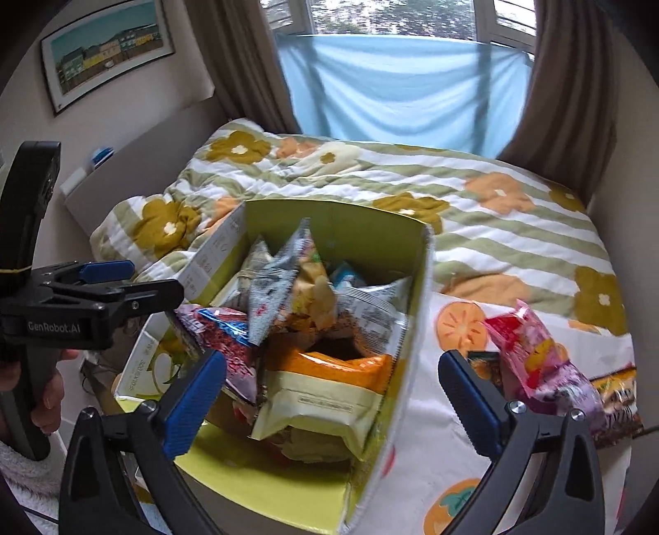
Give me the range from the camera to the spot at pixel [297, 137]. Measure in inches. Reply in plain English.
Roughly 45 inches.
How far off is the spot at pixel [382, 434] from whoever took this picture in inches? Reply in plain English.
6 inches or so.
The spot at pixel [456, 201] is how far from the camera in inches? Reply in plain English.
It's about 28 inches away.
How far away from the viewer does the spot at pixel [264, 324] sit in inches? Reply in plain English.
About 7 inches from the camera.
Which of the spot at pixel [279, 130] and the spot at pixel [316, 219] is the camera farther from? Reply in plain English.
It would be the spot at pixel [279, 130].
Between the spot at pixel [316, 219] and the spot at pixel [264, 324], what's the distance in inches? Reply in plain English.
~6 inches
